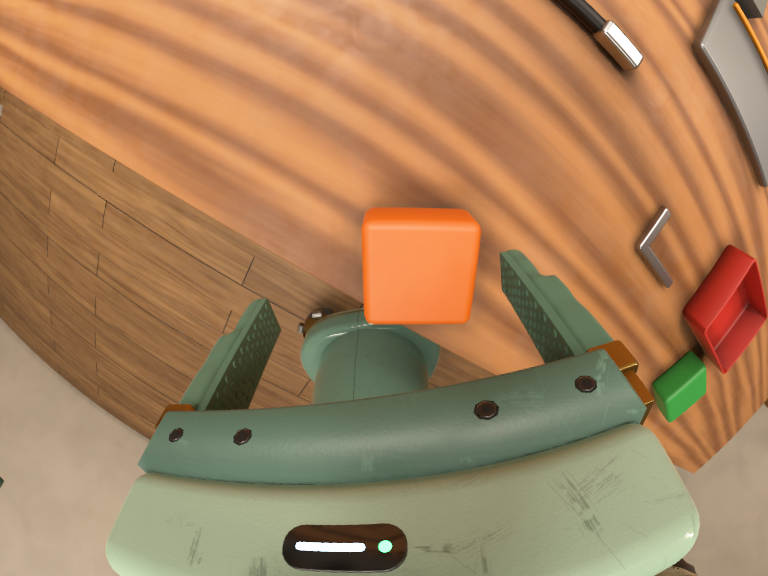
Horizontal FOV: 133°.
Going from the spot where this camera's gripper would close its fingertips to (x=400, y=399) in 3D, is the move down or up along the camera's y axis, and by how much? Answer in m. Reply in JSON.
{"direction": "down", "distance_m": 0.020}

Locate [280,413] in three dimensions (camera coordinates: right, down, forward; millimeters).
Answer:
(-23, 27, 66)

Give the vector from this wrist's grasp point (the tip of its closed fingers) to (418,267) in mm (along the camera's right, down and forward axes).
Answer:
(26, -18, 93)

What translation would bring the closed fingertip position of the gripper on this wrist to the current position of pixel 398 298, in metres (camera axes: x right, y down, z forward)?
(0.012, 0.006, 0.105)

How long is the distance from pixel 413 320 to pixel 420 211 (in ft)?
0.289

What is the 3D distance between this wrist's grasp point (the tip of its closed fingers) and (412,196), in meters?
0.144

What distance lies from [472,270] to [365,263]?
0.269ft

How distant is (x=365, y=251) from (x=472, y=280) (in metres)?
0.086

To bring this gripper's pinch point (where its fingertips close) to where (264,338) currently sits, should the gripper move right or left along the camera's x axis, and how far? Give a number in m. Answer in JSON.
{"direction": "left", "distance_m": 0.054}

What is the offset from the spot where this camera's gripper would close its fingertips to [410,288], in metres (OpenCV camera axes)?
(0.021, -0.002, 0.101)

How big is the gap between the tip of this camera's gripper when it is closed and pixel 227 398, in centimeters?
8.3

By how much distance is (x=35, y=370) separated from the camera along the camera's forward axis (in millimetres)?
1428

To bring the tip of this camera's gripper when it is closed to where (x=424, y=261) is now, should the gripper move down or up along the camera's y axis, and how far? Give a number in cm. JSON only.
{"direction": "up", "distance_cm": 2.2}

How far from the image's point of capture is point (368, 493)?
1.80 inches

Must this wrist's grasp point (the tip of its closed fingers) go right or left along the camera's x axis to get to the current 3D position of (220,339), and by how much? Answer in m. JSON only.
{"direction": "left", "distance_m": 0.068}

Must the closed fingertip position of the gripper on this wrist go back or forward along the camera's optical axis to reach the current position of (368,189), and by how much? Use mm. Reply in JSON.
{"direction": "forward", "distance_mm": 115}

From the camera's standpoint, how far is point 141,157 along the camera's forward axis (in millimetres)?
246

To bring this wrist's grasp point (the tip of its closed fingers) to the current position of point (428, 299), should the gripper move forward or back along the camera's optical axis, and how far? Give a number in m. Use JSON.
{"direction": "forward", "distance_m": 0.105}

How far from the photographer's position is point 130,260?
45.66 inches

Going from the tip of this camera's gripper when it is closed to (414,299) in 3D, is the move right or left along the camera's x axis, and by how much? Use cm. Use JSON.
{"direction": "right", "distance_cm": 2.4}
